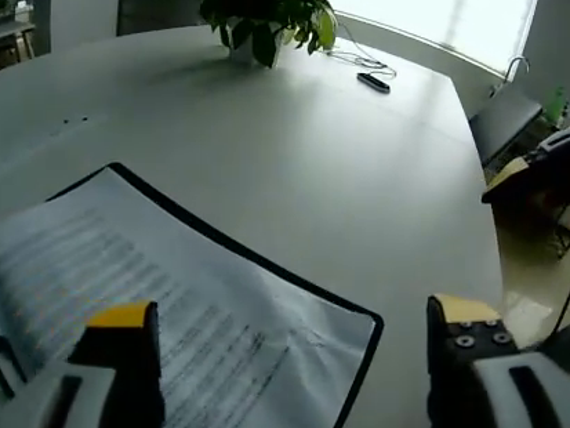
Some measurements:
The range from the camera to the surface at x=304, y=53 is 90.1 cm.
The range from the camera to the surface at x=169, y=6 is 219.5 cm.
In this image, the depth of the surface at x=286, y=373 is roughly 16.3 cm.
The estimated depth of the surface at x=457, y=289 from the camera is 24.6 cm.
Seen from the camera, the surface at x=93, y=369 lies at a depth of 5.8 cm.
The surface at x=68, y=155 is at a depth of 28.1 cm.
